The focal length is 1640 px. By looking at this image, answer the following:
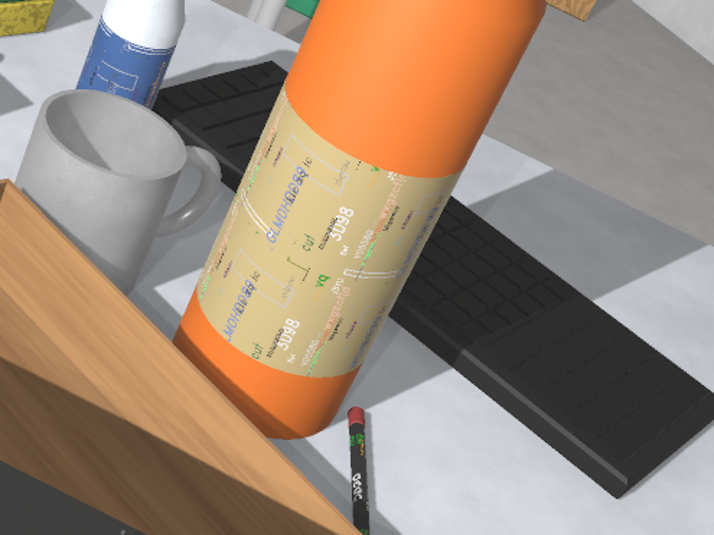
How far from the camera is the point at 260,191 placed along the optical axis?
718 mm

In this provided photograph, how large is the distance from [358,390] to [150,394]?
0.141m

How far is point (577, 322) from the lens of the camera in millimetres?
932

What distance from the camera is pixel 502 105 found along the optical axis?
2.863m

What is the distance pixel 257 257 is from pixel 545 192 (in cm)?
40.2

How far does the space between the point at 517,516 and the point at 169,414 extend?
187 millimetres

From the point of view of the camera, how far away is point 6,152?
87.2 cm

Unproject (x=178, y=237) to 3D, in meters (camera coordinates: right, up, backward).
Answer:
(-0.096, 0.016, -0.872)

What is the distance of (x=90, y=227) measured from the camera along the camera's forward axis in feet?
2.502

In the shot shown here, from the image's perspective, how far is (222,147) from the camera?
0.937 m

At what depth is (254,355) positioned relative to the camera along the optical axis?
0.743 metres

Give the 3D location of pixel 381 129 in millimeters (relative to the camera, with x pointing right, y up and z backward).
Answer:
(10, 57, -676)

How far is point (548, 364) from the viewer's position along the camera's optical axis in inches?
34.84

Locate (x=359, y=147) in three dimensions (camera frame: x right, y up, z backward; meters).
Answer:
(0.001, 0.050, -0.682)

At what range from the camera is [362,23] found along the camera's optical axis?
66.2 centimetres

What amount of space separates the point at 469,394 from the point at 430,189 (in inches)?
7.54
